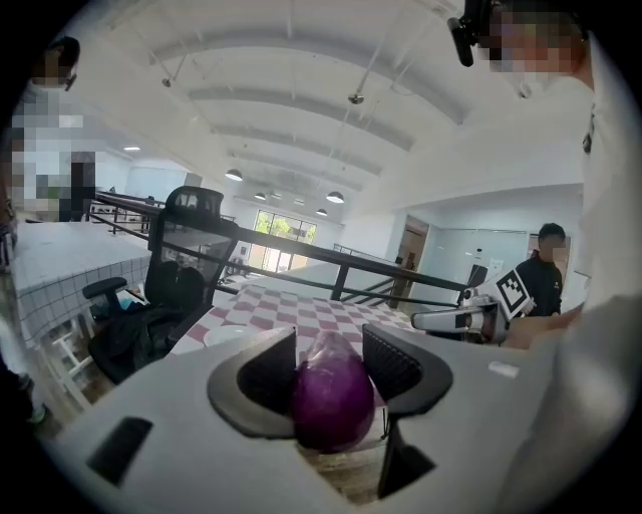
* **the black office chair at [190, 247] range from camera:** 62 centimeters
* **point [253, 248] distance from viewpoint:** 637 centimeters
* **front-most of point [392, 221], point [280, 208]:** point [392, 221]
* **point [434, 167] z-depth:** 220 centimeters
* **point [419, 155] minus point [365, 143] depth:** -58 centimeters
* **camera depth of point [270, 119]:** 296 centimeters
